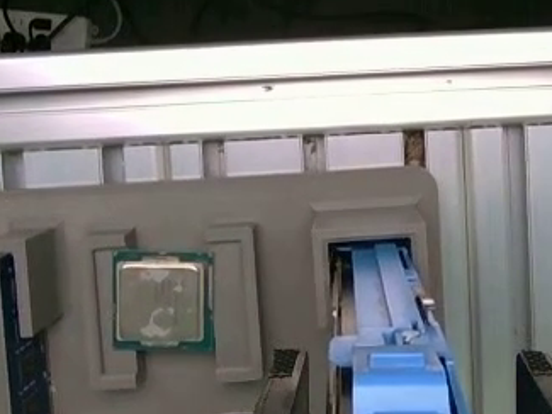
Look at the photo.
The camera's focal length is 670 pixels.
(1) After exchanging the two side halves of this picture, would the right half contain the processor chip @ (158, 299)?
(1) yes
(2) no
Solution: 1
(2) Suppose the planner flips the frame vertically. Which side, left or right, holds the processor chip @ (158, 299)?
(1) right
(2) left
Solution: 2
